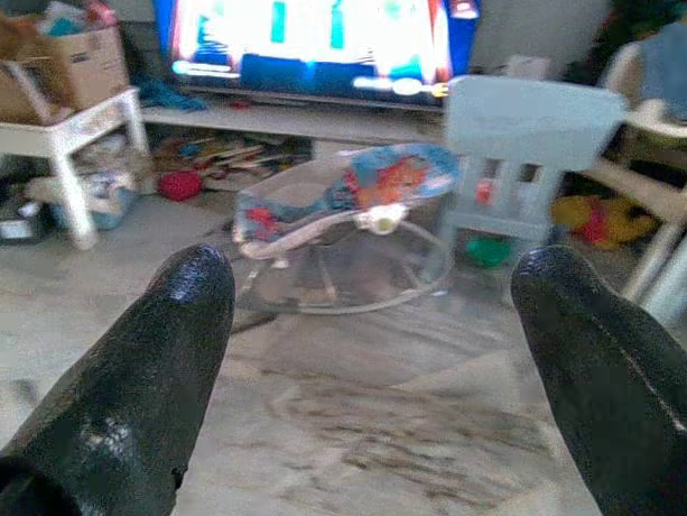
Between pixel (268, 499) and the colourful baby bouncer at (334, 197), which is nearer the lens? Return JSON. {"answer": "pixel (268, 499)"}
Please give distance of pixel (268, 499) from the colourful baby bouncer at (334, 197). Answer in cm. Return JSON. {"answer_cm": 81.6}
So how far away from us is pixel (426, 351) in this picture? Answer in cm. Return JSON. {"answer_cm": 112.5}
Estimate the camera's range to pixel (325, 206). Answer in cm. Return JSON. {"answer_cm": 134.9}
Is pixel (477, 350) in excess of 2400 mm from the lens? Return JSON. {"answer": false}
